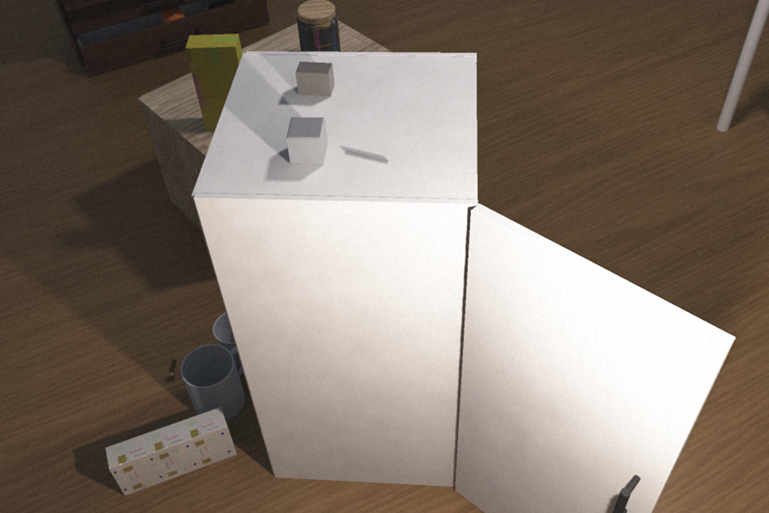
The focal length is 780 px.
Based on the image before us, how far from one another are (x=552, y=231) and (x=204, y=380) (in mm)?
780

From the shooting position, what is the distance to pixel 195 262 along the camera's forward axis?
1.647m

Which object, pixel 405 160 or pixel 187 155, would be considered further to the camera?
pixel 187 155

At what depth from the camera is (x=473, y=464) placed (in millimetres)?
1167

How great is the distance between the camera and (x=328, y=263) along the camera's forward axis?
905 millimetres

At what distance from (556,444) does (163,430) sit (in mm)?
643

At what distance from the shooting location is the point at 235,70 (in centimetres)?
139.8

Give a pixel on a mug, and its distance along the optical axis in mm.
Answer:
(211, 372), 1412 mm

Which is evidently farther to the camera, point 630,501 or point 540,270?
point 630,501

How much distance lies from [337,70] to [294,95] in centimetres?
7.4

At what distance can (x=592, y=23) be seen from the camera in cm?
223.3

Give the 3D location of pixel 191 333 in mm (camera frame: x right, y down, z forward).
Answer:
(-373, 150, 1516)

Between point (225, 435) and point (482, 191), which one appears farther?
point (482, 191)

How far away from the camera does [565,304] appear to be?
801 mm

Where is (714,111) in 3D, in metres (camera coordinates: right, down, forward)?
(0.816, -0.357, 1.931)

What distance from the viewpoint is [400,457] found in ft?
4.003

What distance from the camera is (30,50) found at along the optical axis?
2.252 metres

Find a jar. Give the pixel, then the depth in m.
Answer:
(318, 26), 1.528 m

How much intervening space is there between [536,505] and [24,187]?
4.539 ft
